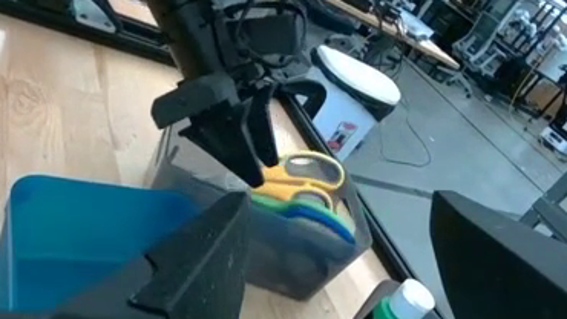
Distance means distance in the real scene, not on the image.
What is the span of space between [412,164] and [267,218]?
128.82 inches

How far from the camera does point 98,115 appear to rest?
1.679 feet

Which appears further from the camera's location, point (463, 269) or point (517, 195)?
point (517, 195)

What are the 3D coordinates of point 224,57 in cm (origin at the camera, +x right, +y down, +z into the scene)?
(-4.6, -8.0, 38.2)

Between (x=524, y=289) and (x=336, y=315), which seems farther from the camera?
(x=336, y=315)

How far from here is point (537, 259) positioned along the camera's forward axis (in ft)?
0.235

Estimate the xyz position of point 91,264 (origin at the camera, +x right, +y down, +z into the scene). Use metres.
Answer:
(-0.141, 0.076, 0.369)

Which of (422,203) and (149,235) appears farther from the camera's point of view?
(422,203)

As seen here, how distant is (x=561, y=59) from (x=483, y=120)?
39.61 inches

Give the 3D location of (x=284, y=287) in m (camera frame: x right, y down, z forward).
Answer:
(0.001, 0.112, 0.446)

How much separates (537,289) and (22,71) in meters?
0.532

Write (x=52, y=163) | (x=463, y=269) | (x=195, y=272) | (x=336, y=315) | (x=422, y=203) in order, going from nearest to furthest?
(x=195, y=272) < (x=463, y=269) < (x=52, y=163) < (x=336, y=315) < (x=422, y=203)

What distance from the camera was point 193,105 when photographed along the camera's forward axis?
337 millimetres

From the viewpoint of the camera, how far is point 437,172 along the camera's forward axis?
12.067 feet

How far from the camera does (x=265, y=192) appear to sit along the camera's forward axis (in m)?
0.485

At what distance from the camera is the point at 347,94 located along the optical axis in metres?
2.120

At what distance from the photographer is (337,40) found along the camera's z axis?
337.0cm

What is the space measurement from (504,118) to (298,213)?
5319 mm

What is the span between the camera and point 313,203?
1.490ft

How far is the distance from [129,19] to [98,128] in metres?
0.249

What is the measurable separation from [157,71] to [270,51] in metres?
0.308

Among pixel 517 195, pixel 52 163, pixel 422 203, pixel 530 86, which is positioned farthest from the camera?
pixel 530 86

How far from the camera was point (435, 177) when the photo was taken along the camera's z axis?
360.2cm
